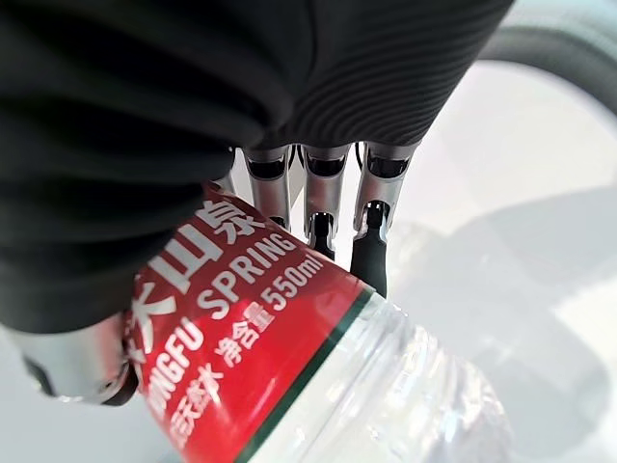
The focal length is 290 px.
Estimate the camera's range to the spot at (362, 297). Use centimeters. 7.9cm
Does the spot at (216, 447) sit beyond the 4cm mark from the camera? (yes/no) yes
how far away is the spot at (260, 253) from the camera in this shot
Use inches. 3.3in
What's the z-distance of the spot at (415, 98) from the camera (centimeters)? 6.4cm
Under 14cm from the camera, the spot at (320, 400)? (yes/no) yes
